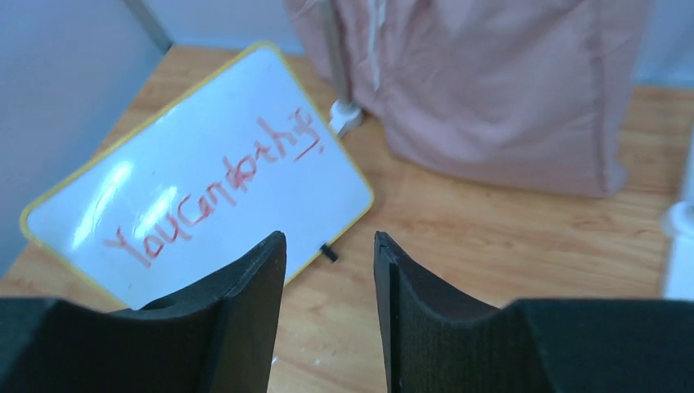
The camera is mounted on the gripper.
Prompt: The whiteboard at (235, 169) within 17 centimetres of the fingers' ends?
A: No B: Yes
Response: A

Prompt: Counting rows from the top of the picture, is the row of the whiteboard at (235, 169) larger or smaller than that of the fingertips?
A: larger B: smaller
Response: B

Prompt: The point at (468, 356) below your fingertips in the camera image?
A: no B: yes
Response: B

